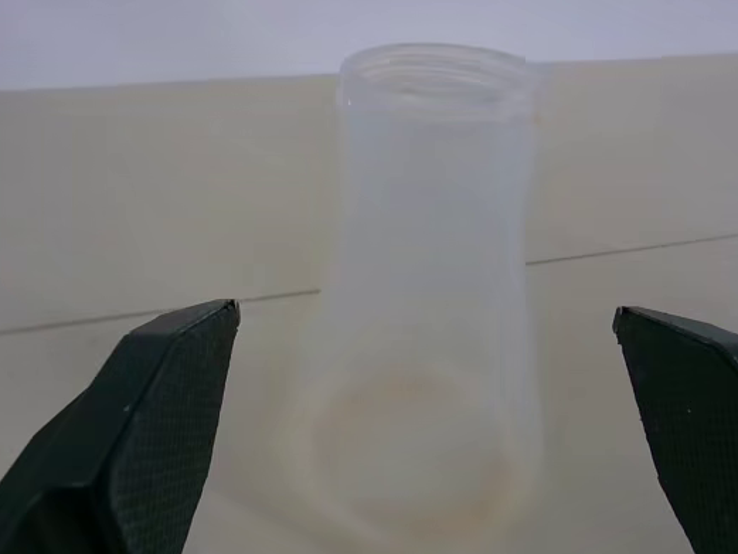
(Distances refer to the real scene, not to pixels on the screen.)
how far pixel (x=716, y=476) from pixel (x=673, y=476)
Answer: My estimate is 10 millimetres.
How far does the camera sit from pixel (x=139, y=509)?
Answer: Looks like 62 millimetres.
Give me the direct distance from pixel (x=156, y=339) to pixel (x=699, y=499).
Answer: Approximately 75 millimetres.
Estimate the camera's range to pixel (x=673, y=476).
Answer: Roughly 78 millimetres from the viewpoint.
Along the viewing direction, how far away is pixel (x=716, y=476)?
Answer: 69 millimetres, roughly.
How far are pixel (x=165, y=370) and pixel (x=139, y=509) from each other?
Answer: The distance is about 16 millimetres.
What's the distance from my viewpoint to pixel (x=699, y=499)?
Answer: 72 millimetres.
